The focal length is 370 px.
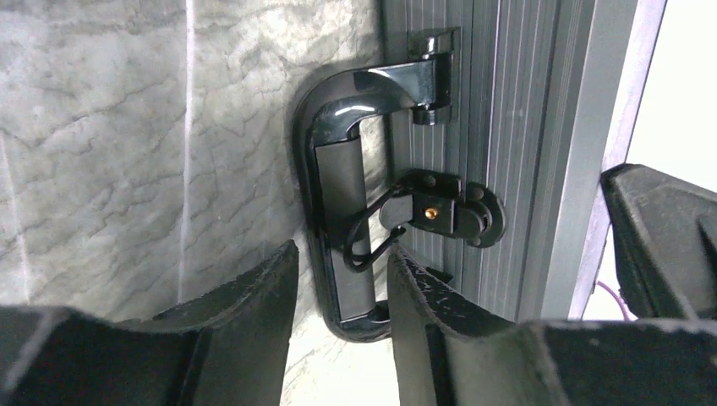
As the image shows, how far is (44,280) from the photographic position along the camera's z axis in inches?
3.66

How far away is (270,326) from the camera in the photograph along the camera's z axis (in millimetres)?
98

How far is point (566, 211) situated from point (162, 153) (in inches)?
5.86

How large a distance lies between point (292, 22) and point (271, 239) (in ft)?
0.276

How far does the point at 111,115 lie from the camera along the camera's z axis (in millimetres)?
97

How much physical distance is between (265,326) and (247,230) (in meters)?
0.055

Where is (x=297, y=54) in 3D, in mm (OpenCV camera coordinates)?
(-23, -58, 140)

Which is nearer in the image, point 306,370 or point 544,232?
point 544,232

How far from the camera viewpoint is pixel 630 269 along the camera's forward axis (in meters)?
0.162

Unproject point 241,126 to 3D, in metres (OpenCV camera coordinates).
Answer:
(-0.041, -0.028, 0.128)

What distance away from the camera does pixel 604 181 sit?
149 mm

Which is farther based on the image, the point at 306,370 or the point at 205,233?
the point at 306,370

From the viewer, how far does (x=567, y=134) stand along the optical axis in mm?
133

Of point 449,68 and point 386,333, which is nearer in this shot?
point 449,68

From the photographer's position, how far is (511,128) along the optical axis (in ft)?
0.475

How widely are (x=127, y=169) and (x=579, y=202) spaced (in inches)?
6.32

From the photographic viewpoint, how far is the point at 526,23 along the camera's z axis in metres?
0.126
